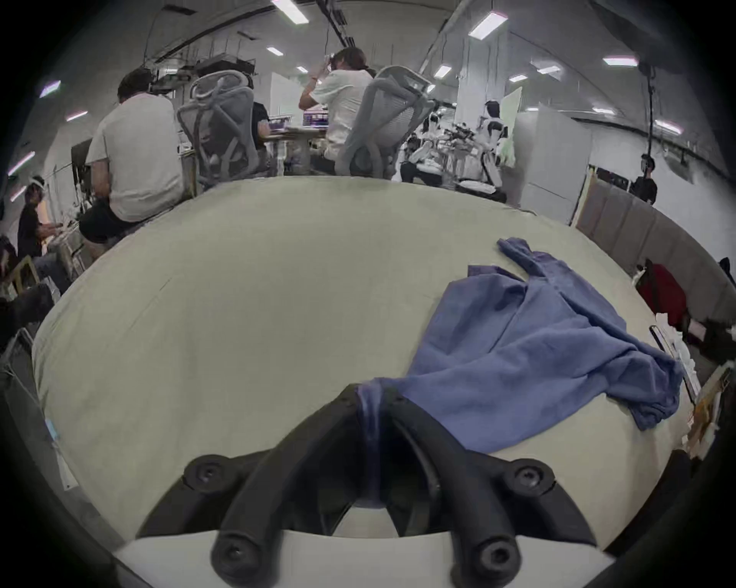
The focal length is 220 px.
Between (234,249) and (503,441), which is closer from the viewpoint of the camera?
(503,441)

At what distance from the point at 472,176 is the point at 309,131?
10.277 feet

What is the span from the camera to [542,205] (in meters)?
2.282

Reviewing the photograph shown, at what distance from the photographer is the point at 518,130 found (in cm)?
214.2

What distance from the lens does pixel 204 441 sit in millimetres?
111

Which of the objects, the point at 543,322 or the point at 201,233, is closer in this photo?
the point at 543,322

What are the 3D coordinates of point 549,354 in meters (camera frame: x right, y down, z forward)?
(0.178, 0.059, 0.161)

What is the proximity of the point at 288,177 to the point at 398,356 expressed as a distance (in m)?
0.971

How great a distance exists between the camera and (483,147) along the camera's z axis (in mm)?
2045

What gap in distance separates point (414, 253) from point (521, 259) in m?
0.226

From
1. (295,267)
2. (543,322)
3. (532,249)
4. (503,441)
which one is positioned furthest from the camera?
(532,249)

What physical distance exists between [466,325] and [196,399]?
274 millimetres

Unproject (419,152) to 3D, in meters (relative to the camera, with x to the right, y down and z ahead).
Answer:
(0.823, -2.294, 2.971)

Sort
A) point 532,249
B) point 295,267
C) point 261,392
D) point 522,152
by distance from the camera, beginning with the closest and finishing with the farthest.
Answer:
point 261,392, point 295,267, point 532,249, point 522,152

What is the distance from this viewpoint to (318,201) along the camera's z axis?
1.820 ft

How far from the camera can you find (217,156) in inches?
35.81

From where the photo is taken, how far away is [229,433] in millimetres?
122

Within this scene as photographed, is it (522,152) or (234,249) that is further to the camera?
(522,152)

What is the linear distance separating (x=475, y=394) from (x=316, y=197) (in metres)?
0.615

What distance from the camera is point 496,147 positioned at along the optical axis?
6.650ft

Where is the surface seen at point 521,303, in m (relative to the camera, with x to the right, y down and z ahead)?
(0.202, 0.012, 0.245)

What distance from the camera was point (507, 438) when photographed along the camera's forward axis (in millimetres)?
122

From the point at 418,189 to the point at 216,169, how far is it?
3.851ft
